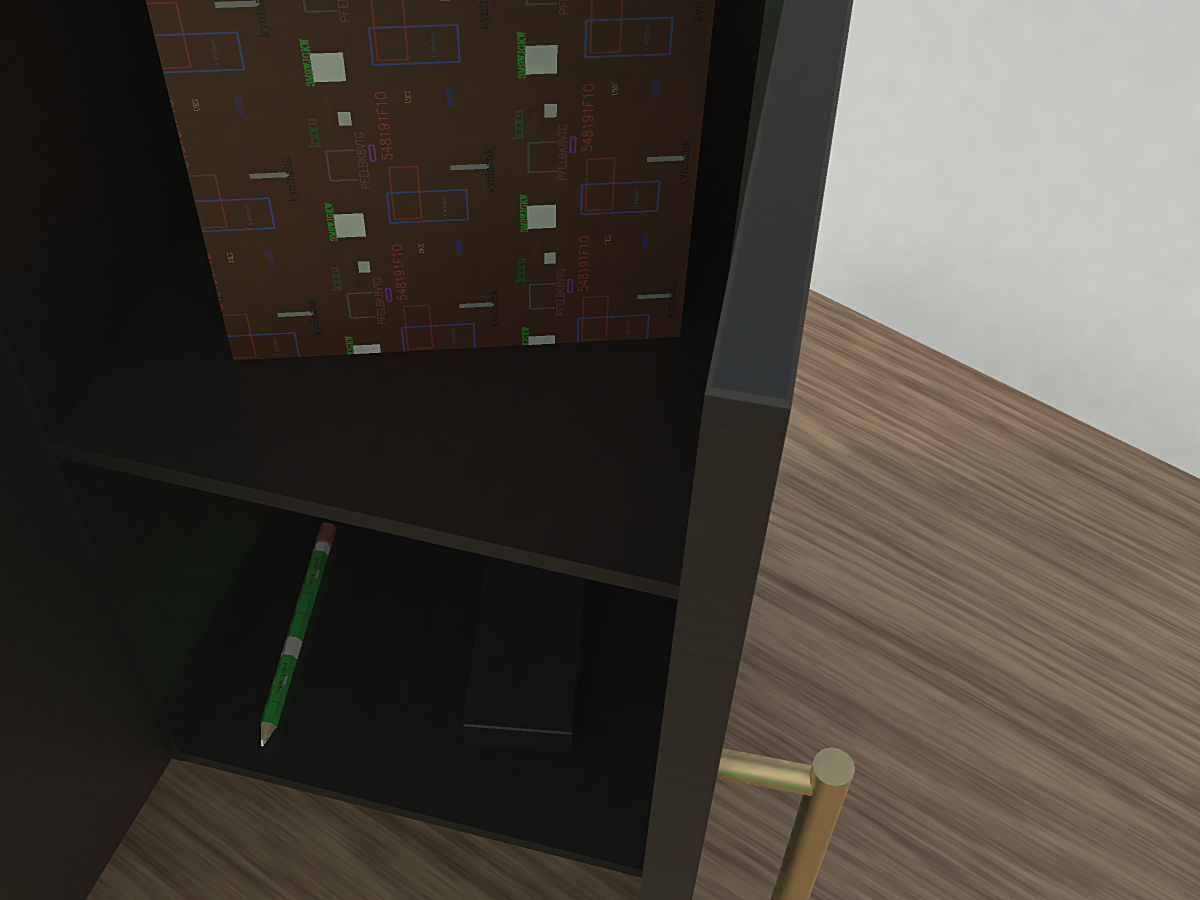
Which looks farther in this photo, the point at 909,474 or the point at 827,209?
the point at 827,209

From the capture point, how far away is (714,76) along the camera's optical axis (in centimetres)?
55.4

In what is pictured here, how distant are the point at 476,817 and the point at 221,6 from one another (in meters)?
0.404

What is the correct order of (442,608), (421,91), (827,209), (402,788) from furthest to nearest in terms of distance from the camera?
(827,209), (442,608), (402,788), (421,91)

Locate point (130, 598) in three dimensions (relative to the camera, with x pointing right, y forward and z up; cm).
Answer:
(-19.6, 62.3, -6.2)

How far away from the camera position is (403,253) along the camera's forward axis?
52.1cm

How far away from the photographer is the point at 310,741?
721 millimetres

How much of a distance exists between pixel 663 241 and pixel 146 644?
29.7cm

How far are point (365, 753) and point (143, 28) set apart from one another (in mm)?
354

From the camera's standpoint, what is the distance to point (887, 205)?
6.591ft

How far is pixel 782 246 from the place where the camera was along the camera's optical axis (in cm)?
26.0

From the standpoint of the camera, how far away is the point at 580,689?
0.743 meters

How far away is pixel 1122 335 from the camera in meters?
1.871

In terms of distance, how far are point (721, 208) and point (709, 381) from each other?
14.70 inches

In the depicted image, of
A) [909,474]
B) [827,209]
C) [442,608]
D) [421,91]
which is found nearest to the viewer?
[421,91]

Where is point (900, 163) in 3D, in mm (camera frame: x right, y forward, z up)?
(416, 2063, 397)

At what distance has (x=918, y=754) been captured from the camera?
73.5cm

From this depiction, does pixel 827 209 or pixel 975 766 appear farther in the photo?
pixel 827 209

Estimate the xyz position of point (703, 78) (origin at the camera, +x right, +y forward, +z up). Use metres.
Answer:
(0.033, 0.474, 0.118)

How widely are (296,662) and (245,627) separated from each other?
0.035 metres

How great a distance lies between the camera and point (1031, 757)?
2.415 ft

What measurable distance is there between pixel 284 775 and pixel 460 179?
0.341m

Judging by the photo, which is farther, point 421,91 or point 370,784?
point 370,784
